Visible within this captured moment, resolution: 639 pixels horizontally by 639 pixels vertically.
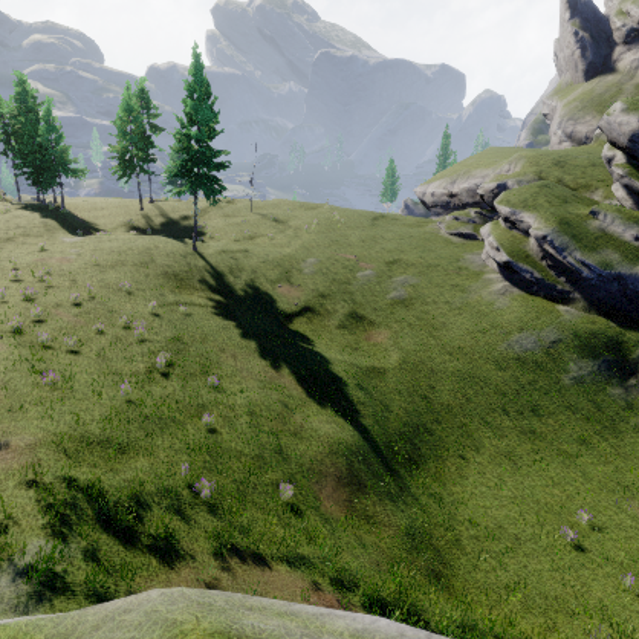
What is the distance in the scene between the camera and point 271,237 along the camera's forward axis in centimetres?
4598

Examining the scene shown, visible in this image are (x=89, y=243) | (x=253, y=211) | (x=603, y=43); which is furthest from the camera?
(x=603, y=43)

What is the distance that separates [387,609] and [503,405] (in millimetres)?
15964

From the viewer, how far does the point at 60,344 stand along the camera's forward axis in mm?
23113

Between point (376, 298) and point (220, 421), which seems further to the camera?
point (376, 298)

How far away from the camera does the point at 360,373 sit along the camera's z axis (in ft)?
95.1

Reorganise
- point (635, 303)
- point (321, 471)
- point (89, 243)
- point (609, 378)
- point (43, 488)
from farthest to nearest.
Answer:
1. point (89, 243)
2. point (635, 303)
3. point (609, 378)
4. point (321, 471)
5. point (43, 488)

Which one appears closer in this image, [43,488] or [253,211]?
[43,488]

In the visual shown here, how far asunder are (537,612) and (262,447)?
11.3 m

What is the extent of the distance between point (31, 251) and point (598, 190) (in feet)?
146

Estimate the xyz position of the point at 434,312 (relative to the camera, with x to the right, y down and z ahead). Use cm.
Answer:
(802, -68, 3526)

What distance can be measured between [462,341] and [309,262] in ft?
46.1

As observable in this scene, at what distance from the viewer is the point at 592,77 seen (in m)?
60.7

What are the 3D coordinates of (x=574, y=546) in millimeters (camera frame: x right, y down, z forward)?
(10016, 8834, 21373)

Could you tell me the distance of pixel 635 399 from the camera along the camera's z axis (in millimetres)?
29258

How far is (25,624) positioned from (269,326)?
27.4 meters

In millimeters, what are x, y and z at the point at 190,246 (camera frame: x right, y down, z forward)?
(-10718, -6078, 39235)

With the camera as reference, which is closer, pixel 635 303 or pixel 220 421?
pixel 220 421

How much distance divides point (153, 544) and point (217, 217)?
137ft

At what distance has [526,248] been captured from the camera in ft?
120

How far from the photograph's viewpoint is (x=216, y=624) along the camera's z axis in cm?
287

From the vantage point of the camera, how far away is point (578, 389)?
1162 inches

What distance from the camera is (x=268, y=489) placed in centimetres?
1913
